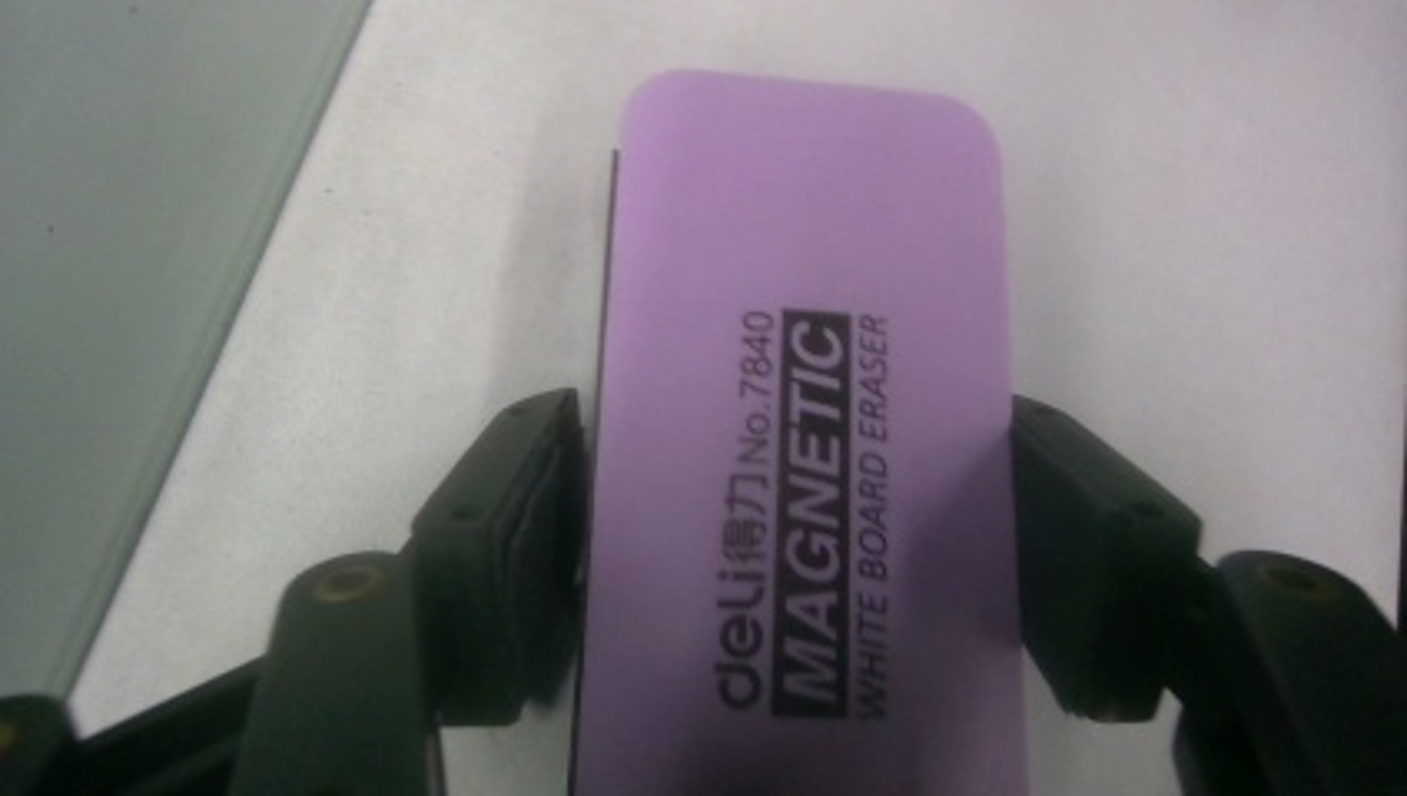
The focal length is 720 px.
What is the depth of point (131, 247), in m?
0.093
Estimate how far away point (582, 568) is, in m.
0.084
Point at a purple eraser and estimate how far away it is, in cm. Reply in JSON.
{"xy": [804, 661], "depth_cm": 7.0}
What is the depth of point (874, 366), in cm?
7.7
